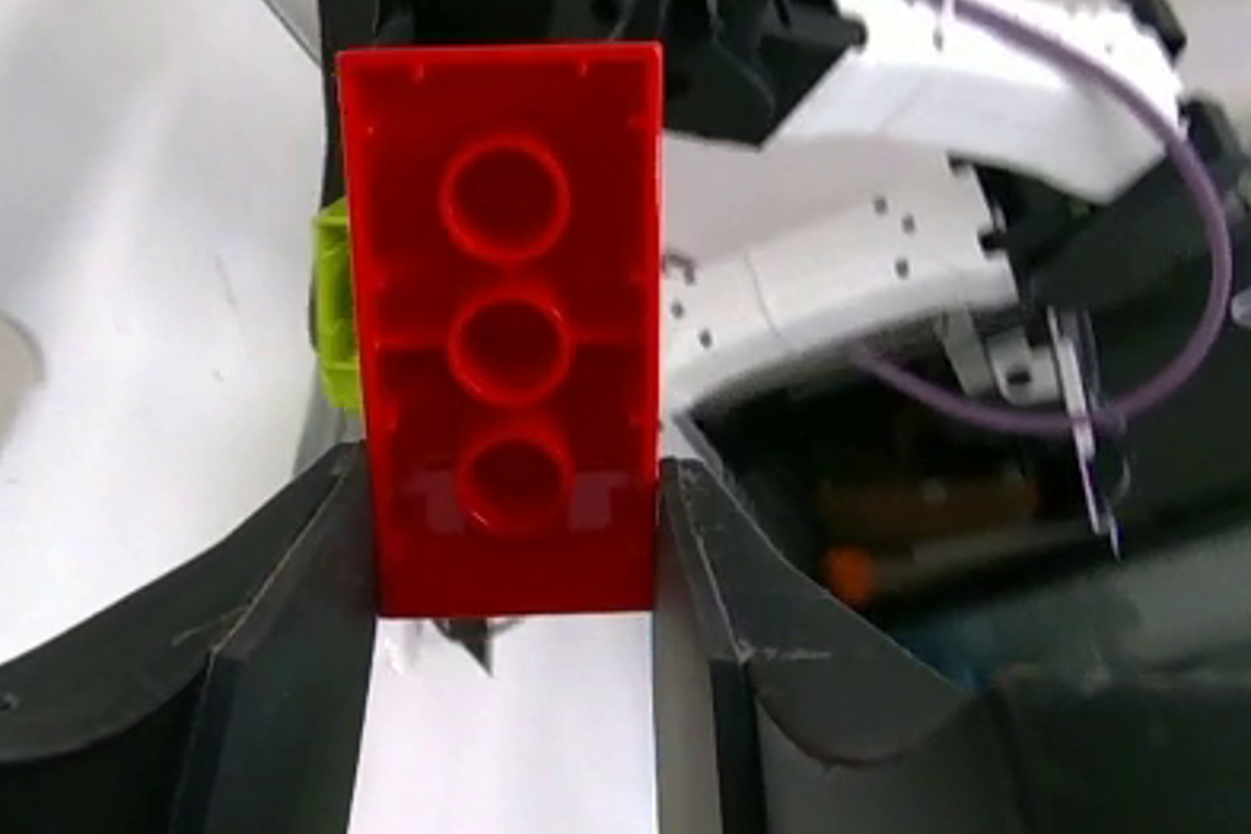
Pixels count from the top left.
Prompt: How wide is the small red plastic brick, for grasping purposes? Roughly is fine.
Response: ~30 mm.

